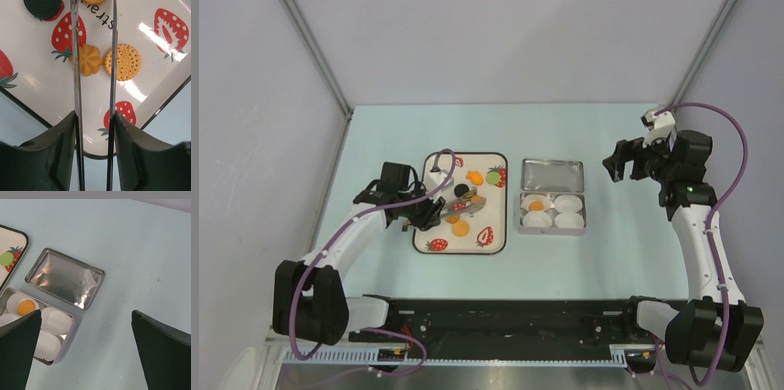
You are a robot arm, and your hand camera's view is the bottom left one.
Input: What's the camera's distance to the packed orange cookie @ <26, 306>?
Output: 38.4 centimeters
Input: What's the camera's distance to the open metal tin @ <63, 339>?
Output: 33.9 centimeters
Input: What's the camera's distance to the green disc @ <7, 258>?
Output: 43.1 centimeters
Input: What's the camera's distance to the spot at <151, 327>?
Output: 10.4 centimeters
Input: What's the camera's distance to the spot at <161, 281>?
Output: 39.9 centimeters
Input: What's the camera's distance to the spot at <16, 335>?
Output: 9.4 centimeters
